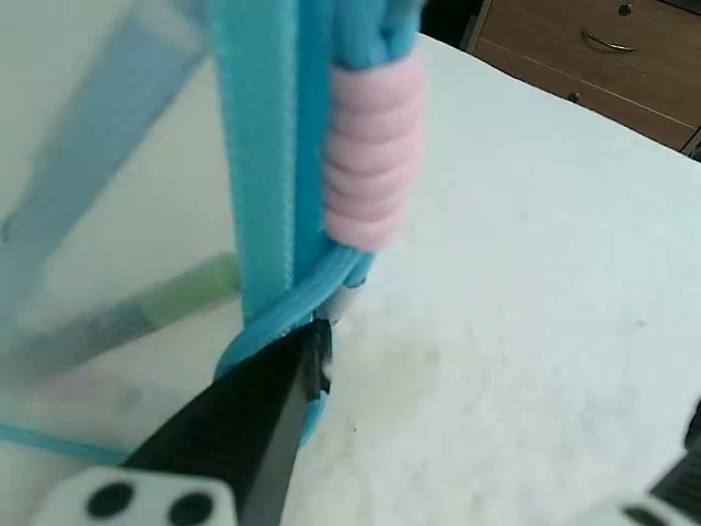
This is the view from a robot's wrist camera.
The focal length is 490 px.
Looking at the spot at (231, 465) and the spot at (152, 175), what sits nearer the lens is the spot at (231, 465).
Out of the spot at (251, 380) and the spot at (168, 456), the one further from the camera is the spot at (251, 380).
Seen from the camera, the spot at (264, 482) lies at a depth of 9.1cm.
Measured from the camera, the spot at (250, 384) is 10.6cm away.
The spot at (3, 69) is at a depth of 32.4cm.
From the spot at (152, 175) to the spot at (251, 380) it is 22.6cm.
